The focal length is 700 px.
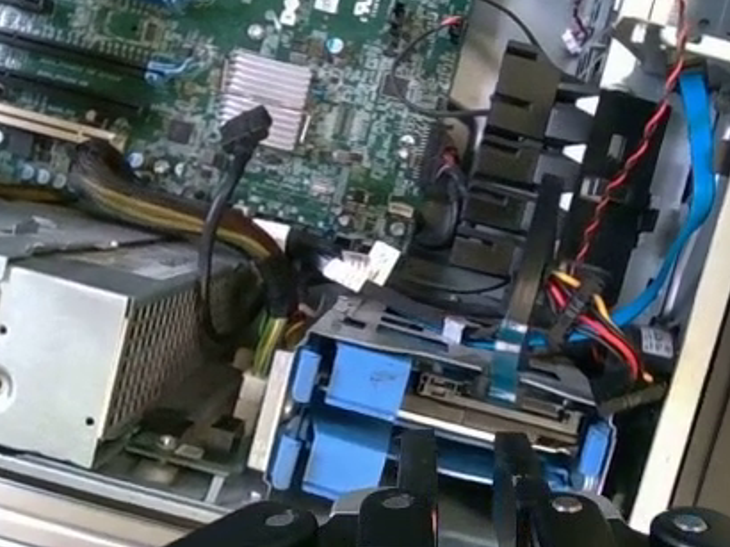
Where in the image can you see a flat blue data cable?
[702, 154]

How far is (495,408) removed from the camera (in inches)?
9.74

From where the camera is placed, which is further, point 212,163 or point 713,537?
point 212,163

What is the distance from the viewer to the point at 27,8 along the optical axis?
38.3cm

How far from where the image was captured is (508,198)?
0.297m

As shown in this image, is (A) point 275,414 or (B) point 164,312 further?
(B) point 164,312

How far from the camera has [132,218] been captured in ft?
1.016

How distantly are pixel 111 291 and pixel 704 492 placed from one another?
0.692 ft

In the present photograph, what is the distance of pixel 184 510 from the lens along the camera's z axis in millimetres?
245

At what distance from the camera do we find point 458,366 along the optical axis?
10.02 inches

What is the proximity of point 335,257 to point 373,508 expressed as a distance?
228 mm

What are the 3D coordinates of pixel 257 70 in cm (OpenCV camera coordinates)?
(-5.6, -10.7, 37.0)

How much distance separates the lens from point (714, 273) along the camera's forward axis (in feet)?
0.720

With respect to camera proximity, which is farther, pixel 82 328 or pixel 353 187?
pixel 353 187

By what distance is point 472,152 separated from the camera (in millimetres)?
371

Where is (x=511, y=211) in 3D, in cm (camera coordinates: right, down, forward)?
(6.3, -2.7, 29.8)

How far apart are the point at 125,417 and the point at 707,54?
0.796ft

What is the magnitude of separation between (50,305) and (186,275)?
0.067m
